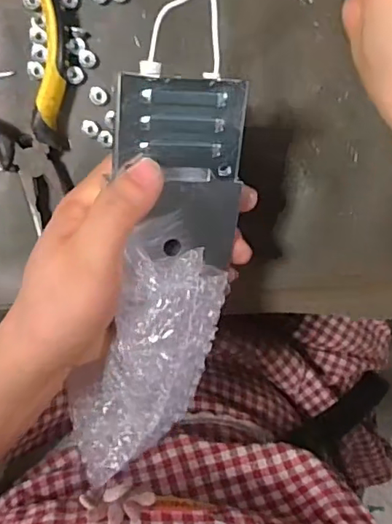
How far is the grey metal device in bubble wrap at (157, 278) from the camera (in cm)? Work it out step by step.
Edge pixels: (165, 78), (103, 487)
Actual span ≈ 21.1 cm
Span in the image = √((165 - 103)² + (487 - 78)²) = 414 px
Focal length ≈ 520 px
Distance = focal length · actual span / span in the image = 520 · 21.1 / 414 = 26.5 cm
